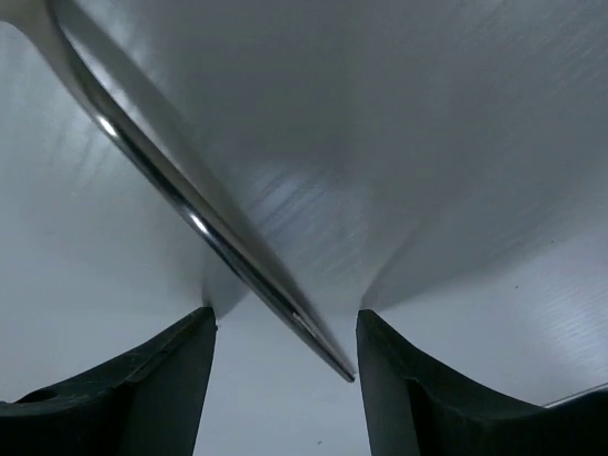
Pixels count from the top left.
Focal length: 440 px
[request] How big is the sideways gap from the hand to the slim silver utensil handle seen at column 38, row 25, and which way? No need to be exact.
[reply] Close to 0.04 meters left.
